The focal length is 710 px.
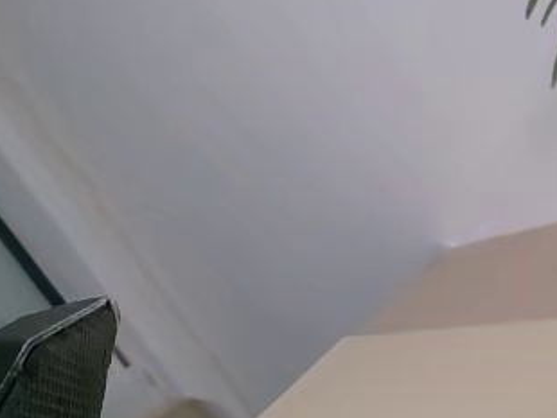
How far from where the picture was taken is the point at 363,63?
0.89 metres

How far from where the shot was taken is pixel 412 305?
2.759 feet

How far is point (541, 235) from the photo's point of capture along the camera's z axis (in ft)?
2.57

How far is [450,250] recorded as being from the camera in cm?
94.7

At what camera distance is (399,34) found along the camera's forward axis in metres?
0.84

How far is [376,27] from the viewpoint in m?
0.85
